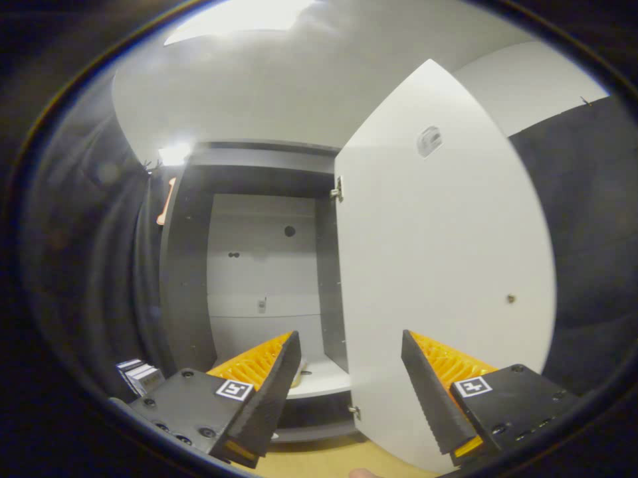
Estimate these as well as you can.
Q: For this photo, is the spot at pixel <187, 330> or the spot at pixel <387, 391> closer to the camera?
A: the spot at pixel <387, 391>
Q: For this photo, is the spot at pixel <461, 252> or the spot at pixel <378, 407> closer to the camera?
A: the spot at pixel <461, 252>
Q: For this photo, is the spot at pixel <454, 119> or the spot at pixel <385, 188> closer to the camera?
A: the spot at pixel <454, 119>
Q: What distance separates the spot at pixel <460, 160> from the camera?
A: 18.0 centimeters
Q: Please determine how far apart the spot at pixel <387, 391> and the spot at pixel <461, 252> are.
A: 28.1 centimeters
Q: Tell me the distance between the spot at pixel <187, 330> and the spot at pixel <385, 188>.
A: 48.6 centimeters
